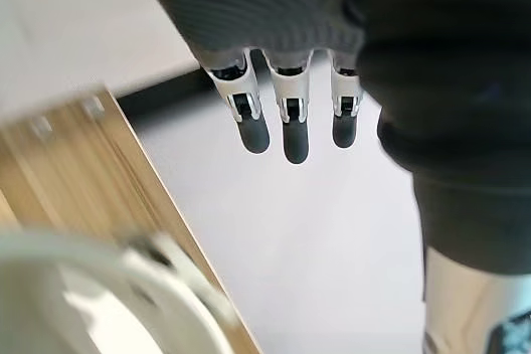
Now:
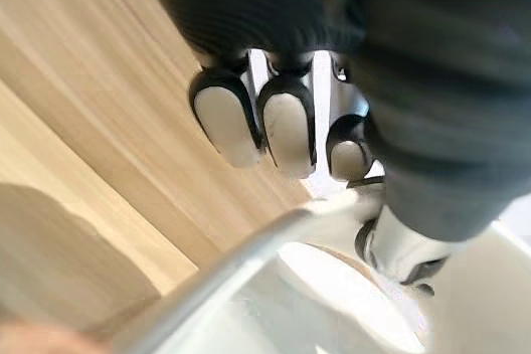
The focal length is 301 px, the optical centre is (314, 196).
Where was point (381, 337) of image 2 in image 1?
out of view
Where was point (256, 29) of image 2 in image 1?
on the gripper
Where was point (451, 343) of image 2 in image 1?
out of view
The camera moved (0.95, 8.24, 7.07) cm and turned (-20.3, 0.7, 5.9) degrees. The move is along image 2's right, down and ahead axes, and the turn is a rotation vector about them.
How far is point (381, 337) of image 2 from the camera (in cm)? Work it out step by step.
Match in image 1: out of view, so can't triangulate
Depth by eye ≈ 16.7 cm
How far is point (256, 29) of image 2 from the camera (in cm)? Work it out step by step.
Match in image 1: it moves with the camera, so can't triangulate
Depth by eye ≈ 6.5 cm
